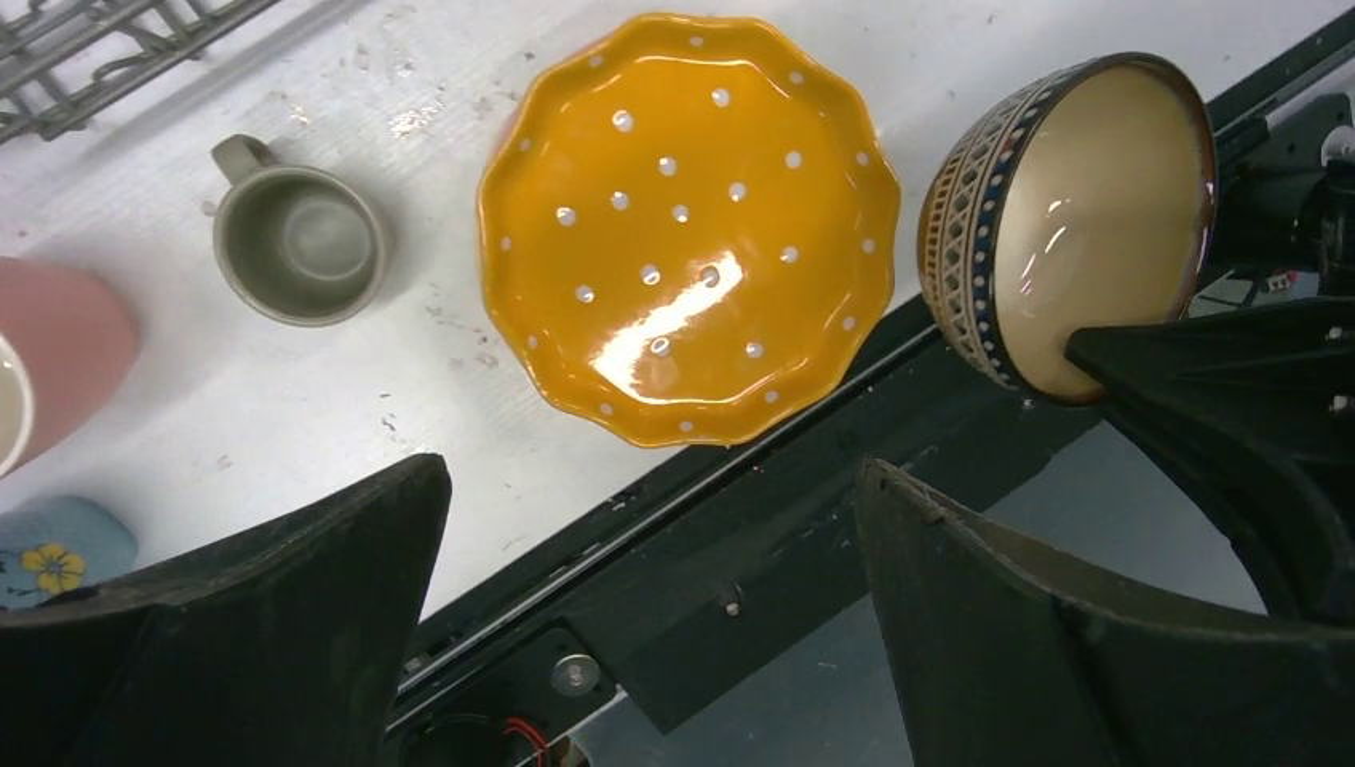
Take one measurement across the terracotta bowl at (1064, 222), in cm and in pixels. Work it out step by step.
Actual span ≈ 11.3 cm
Edges: (951, 345), (1198, 98)
Span in the image = √((1198 - 951)² + (345 - 98)²) = 349 px
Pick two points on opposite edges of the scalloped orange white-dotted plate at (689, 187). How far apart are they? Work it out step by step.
Actual span ≈ 19.1 cm
Edges: (481, 230), (894, 230)
Span in the image = 894 - 481 = 413 px
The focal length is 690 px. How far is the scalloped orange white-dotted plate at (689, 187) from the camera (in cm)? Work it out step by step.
Depth = focal length × actual span / span in the image = 690 × 19.1 / 413 = 31.9 cm
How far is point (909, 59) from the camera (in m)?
0.379
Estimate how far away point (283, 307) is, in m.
0.298
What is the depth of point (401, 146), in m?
0.332
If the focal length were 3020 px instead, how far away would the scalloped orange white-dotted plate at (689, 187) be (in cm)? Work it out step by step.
Depth = focal length × actual span / span in the image = 3020 × 19.1 / 413 = 139.7 cm
